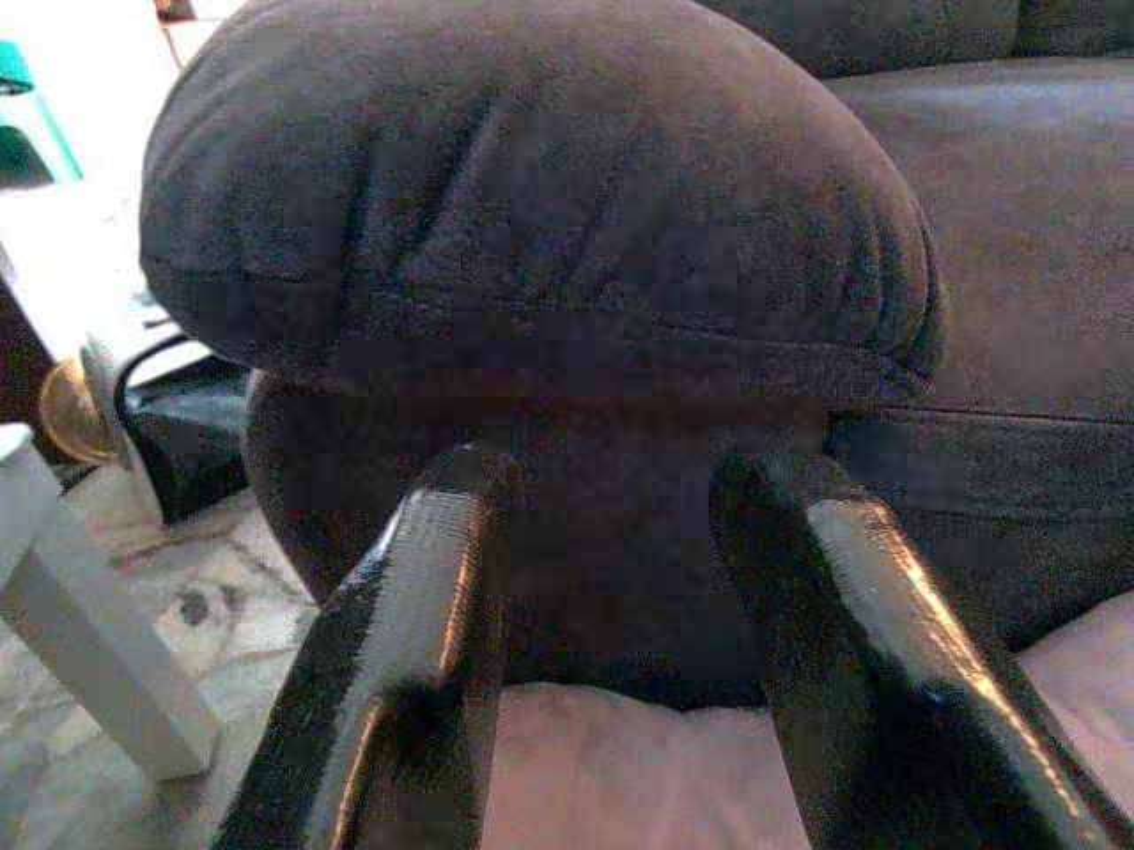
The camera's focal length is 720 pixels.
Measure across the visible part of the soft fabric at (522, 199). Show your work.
Physical span ≈ 21.6 cm
Edges: (144, 195), (916, 204)
Span in the image = √((916 − 144)² + (204 − 195)²) = 772 px
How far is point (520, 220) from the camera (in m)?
0.177
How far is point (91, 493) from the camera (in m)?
0.920
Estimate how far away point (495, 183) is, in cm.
17.5
